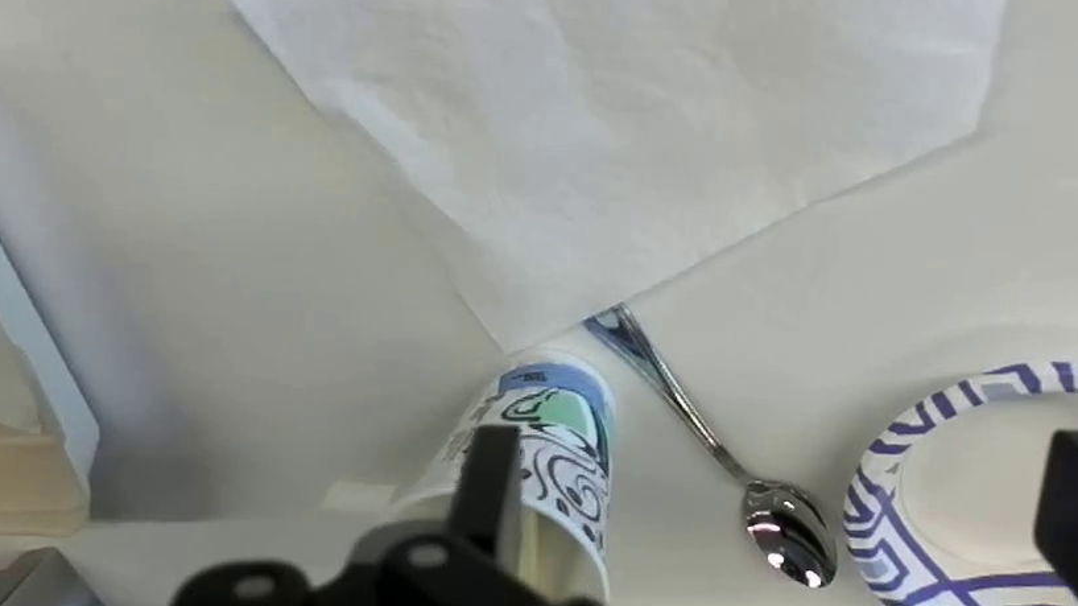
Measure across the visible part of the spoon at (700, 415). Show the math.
True size ≈ 16.1 cm
Edges: (616, 307), (830, 583)
Size in pixels = sqrt((830 - 616)^2 + (583 - 307)^2) = 349 px
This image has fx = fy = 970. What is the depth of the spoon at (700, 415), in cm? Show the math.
Depth = focal length * true size / size in pixels = 970 * 16.1 / 349 = 44.7 cm
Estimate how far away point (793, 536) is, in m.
0.434
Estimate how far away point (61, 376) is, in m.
0.453
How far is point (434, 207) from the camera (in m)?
0.395
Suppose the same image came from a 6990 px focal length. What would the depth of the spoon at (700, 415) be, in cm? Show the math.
Depth = focal length * true size / size in pixels = 6990 * 16.1 / 349 = 322.5 cm
